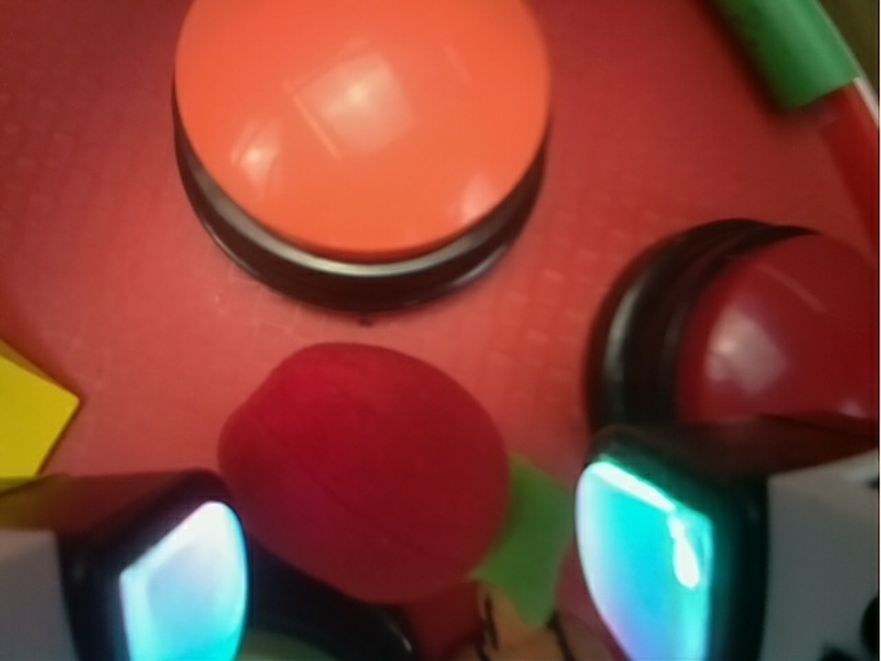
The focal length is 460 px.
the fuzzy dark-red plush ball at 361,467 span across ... 50 mm.
